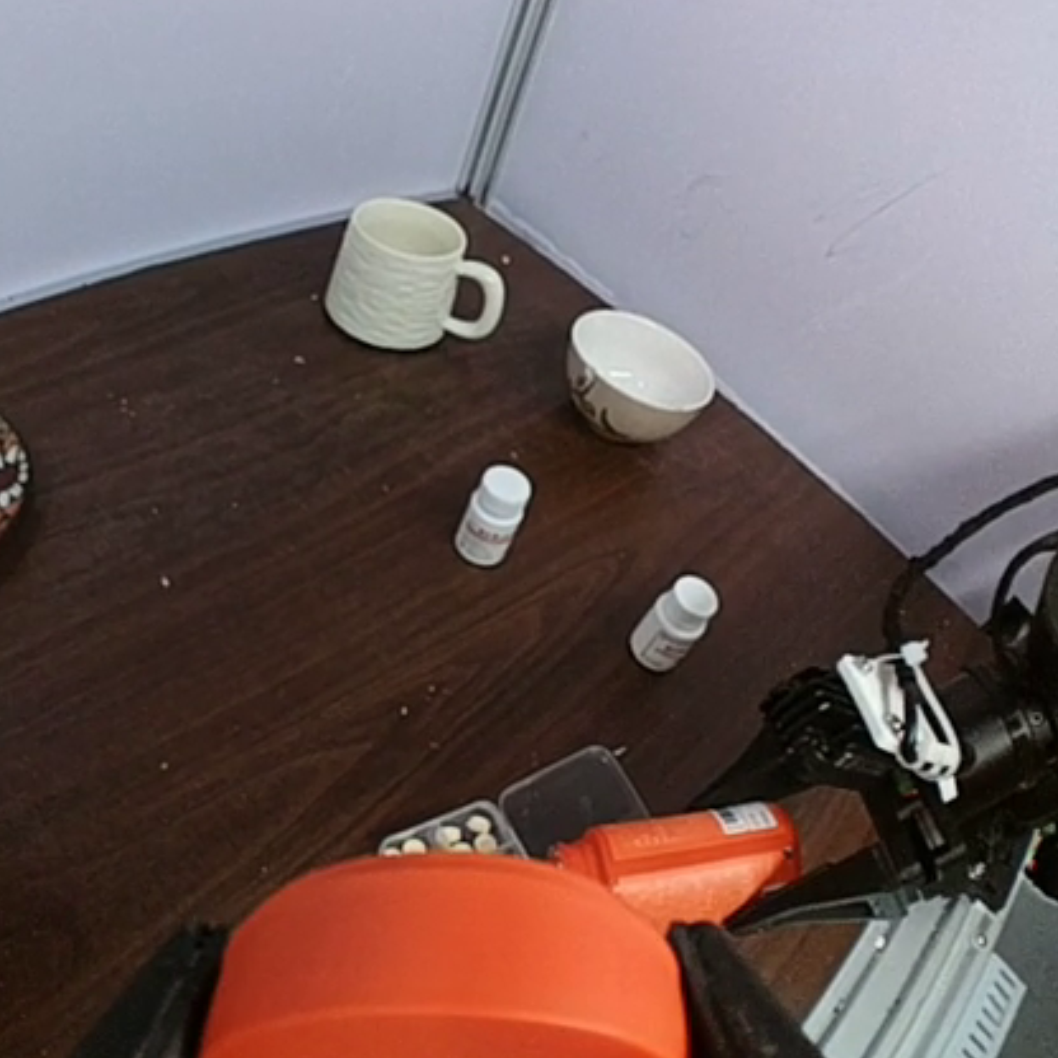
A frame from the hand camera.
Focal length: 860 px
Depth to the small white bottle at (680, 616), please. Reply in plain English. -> It's about 48.0 cm away.
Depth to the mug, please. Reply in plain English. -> It's about 61.4 cm away.
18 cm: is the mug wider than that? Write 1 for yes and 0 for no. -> 0
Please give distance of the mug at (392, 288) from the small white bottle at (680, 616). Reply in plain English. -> approx 31.6 cm
